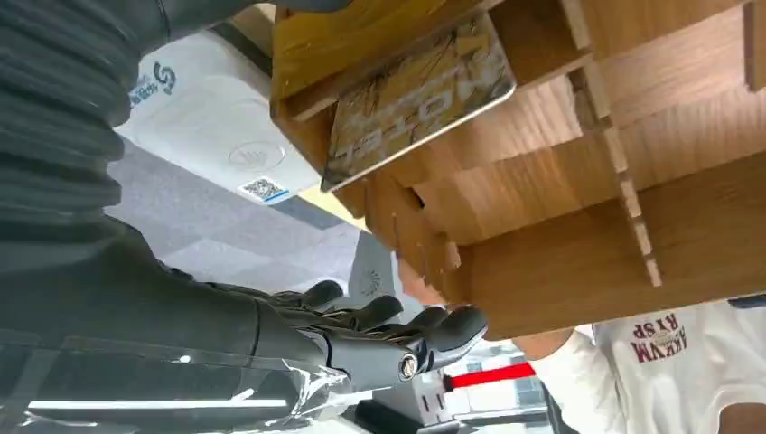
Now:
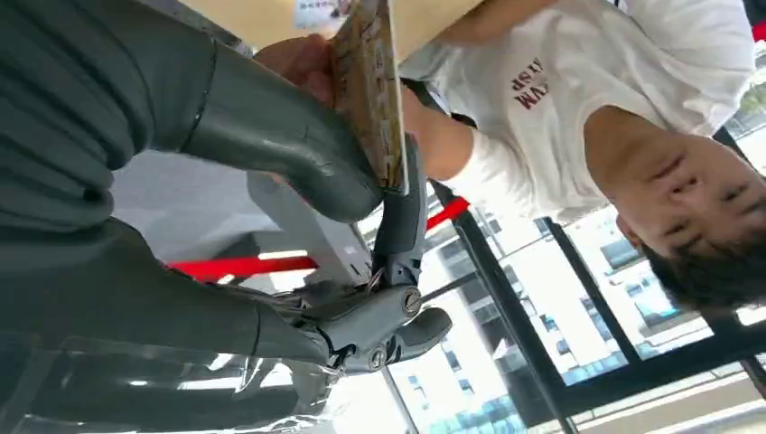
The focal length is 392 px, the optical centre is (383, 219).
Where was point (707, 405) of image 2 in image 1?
out of view
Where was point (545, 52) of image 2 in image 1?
[698, 307]
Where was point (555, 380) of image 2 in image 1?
out of view
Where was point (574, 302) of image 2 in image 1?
out of view
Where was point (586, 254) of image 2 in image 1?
out of view
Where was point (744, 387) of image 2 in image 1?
out of view
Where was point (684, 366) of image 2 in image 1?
out of view
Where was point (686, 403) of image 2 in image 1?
out of view
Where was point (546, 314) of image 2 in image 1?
out of view
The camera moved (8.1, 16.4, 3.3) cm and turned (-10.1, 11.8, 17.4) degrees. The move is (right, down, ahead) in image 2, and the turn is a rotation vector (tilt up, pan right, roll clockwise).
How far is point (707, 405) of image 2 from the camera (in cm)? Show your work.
In image 1: out of view, so can't triangulate
Depth by eye ≈ 264.0 cm
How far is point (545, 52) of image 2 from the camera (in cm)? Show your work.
In image 1: (698, 307)
Lens distortion: small
Corrected for the turn = (698, 307) rotated by (10.1, -11.8, -17.4) degrees = (583, 157)
Shift in y = 157 − 52 = 105 px
Pixels from centre = 157 − 219 = -62 px
Depth = (focal length × move down − pixels from centre × move ahead) / shift = (392 × 16.4 − (-62) × 3.3) / 105 = (6428.8 − (-204.6)) / 105 = 6633.4 / 105 = 63.2 cm
